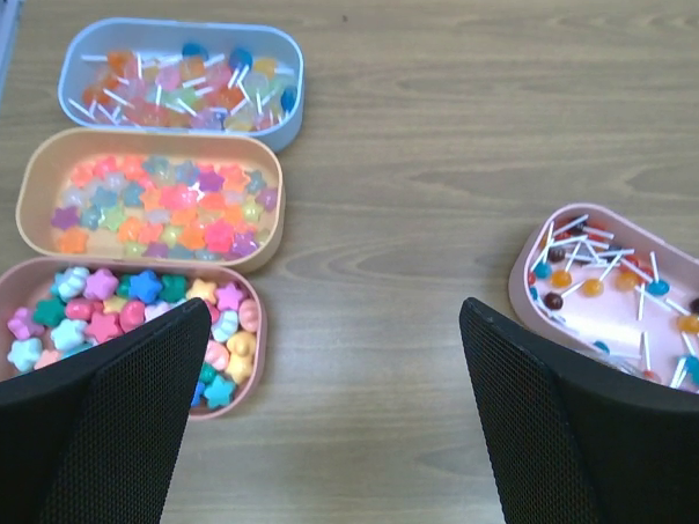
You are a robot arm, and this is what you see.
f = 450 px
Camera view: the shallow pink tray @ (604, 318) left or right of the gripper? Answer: right
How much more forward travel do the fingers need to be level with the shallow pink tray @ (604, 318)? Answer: 104 millimetres
